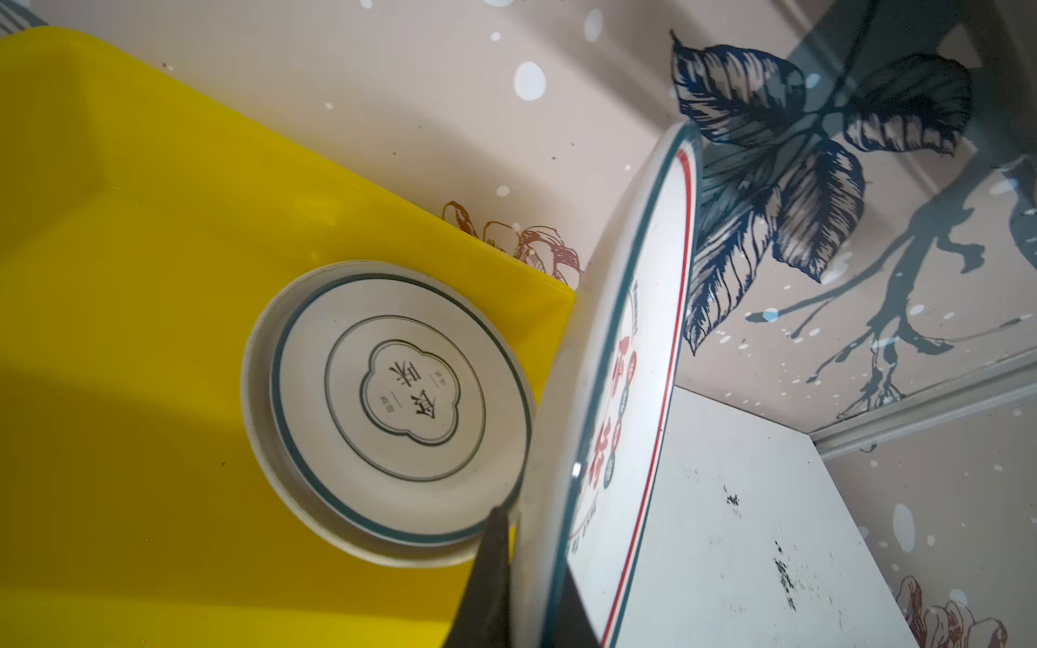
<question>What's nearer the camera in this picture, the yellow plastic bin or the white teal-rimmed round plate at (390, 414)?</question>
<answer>The white teal-rimmed round plate, it seems.</answer>
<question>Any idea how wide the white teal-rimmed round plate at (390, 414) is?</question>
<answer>I'd estimate 17.4 centimeters.</answer>
